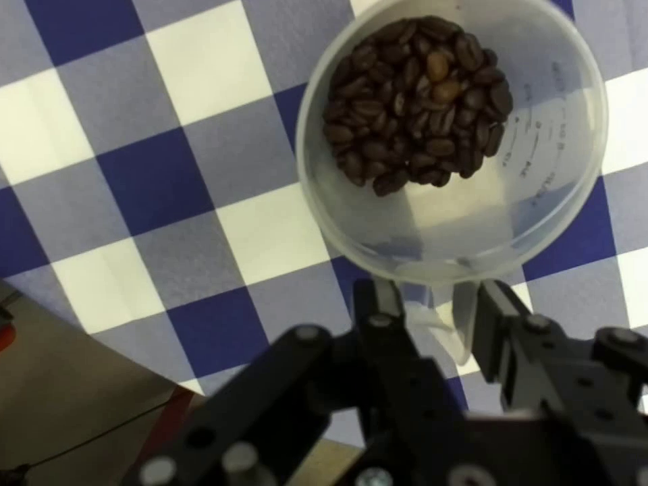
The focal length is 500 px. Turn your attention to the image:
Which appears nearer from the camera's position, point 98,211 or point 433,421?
point 433,421

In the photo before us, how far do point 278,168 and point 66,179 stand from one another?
99 mm

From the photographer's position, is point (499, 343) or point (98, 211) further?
point (98, 211)

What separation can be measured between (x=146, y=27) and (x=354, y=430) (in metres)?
0.23

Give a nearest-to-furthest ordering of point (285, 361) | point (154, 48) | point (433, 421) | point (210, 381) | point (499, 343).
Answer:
1. point (433, 421)
2. point (285, 361)
3. point (499, 343)
4. point (154, 48)
5. point (210, 381)

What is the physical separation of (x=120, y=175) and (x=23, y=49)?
6.5 centimetres

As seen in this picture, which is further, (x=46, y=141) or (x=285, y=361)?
(x=46, y=141)

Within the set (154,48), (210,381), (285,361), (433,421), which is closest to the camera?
(433,421)

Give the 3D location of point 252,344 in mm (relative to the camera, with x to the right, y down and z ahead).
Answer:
(-37, 53, 260)

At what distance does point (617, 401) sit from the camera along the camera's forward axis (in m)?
0.09

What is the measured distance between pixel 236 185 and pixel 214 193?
0.036ft

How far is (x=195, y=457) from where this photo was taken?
8.3 cm

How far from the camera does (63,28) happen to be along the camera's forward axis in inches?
8.48

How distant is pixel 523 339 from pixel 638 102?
0.16m

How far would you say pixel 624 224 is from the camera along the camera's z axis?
23.7 centimetres

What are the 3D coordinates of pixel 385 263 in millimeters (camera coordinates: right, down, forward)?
(23, 8, 184)

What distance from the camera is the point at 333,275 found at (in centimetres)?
24.7

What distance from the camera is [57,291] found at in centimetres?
25.2

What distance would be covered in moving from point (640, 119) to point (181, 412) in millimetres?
951

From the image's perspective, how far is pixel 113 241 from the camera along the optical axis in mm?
244

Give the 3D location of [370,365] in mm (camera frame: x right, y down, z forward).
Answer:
(10, 27, 109)

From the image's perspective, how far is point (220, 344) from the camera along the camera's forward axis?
0.853 feet

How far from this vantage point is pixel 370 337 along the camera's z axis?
0.12m
